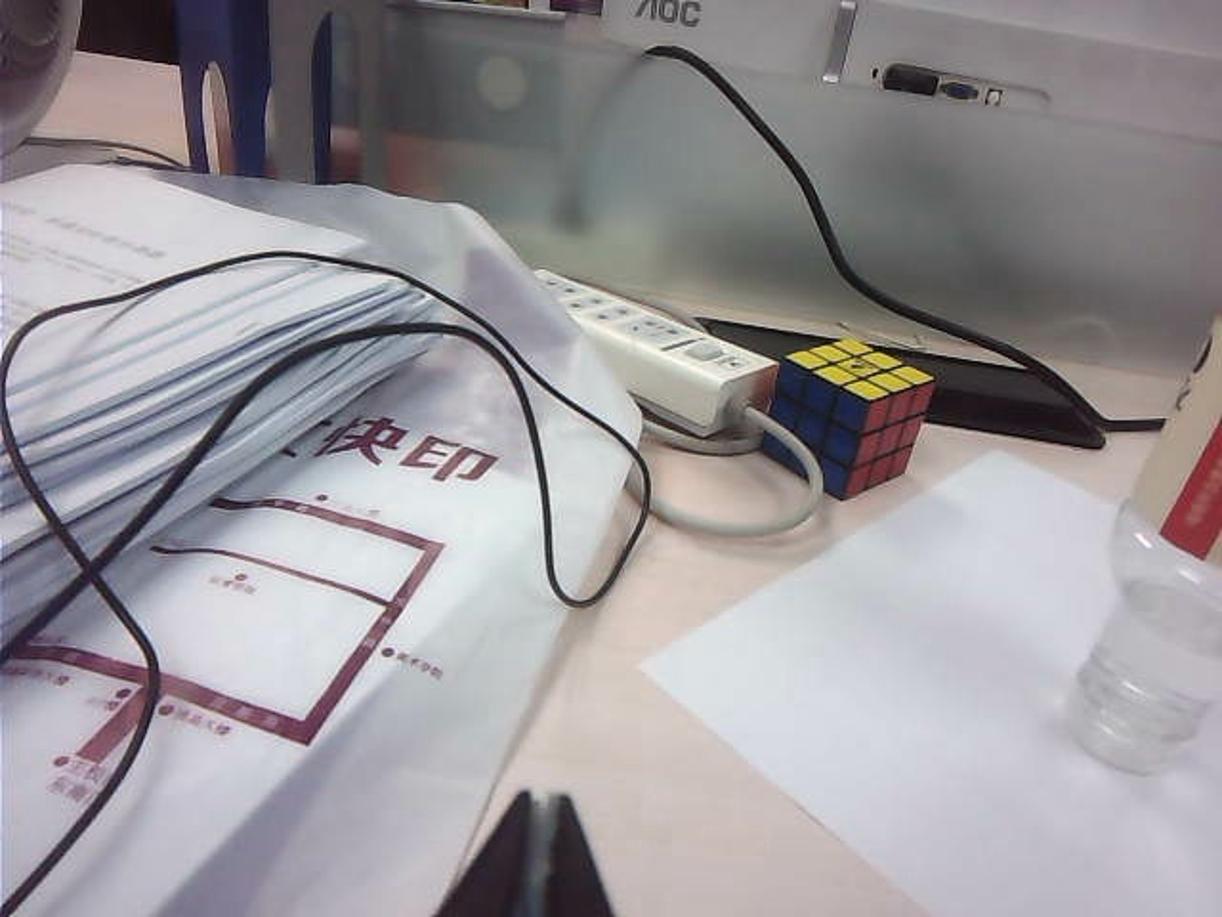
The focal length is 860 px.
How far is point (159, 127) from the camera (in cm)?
84.8
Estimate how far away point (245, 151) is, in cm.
50.9
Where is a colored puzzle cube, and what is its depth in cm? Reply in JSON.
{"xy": [850, 400], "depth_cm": 42.2}
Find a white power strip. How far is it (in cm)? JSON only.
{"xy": [697, 381], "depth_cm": 45.1}
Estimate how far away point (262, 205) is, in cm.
47.4
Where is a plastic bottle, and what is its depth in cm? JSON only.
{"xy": [1148, 686], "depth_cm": 29.2}
